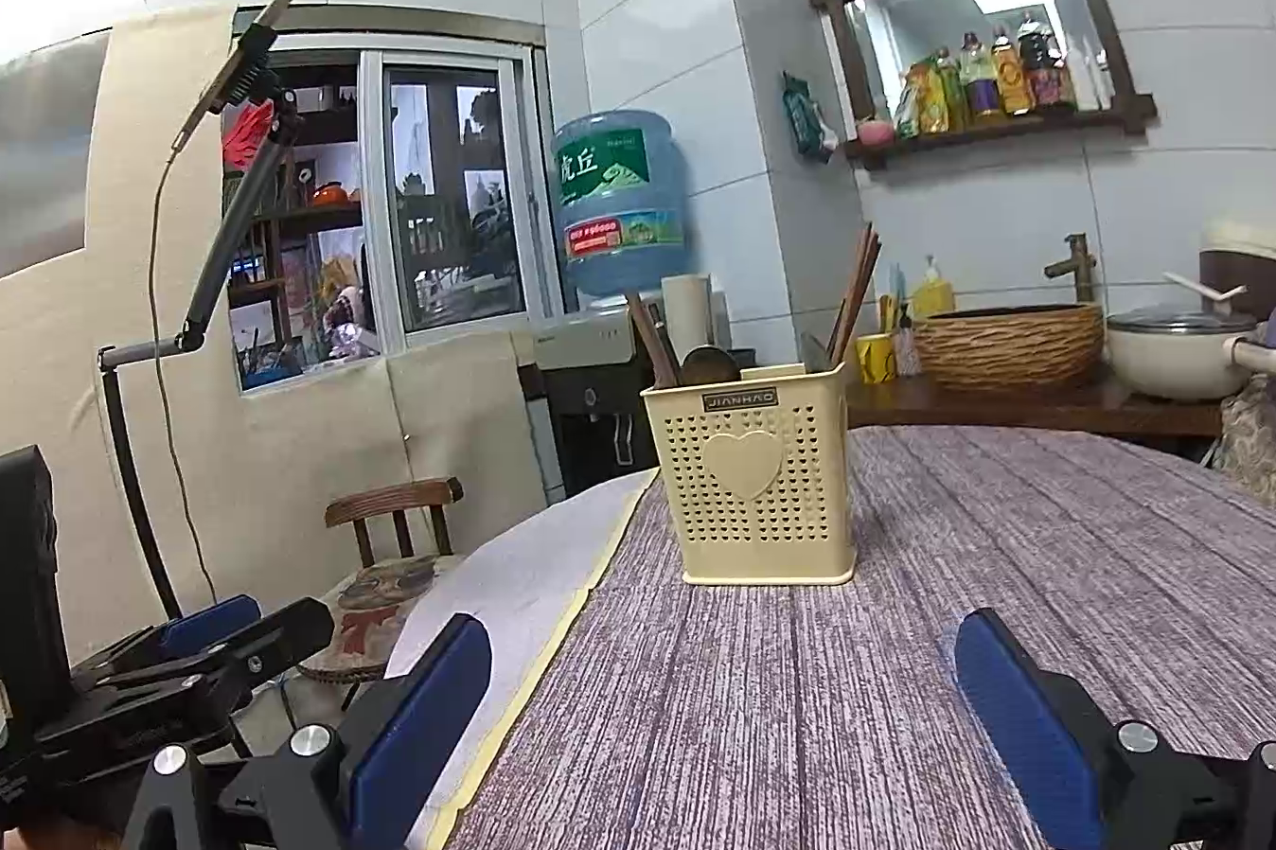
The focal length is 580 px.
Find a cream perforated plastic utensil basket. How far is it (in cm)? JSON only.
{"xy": [753, 451], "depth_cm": 39.7}
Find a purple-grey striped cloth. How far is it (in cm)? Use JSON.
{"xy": [748, 826], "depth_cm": 20.6}
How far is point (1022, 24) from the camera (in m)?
0.892
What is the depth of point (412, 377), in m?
1.016
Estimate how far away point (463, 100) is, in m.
1.097
